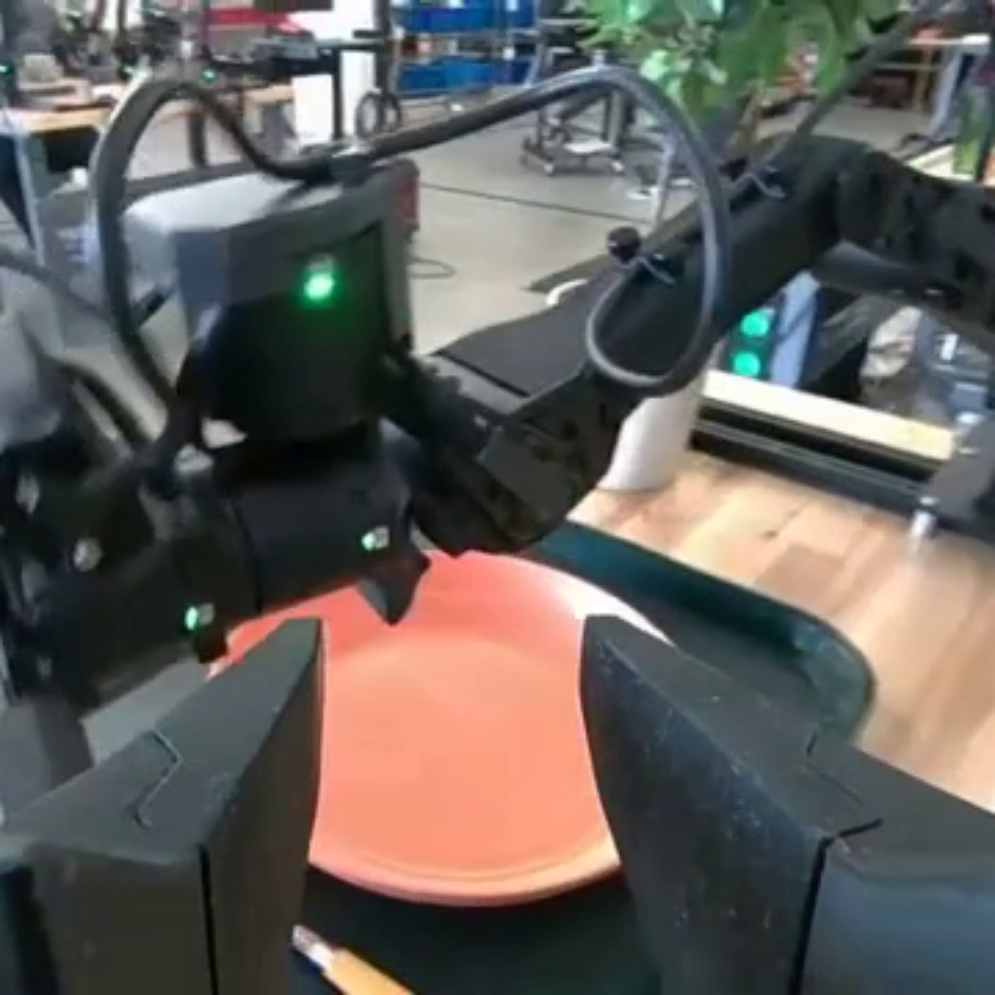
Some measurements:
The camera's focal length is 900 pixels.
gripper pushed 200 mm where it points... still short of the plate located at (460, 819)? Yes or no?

yes

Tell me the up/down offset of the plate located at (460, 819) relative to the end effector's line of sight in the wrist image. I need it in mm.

228 down

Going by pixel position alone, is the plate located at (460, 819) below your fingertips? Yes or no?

yes

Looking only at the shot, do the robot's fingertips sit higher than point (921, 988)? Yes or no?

yes

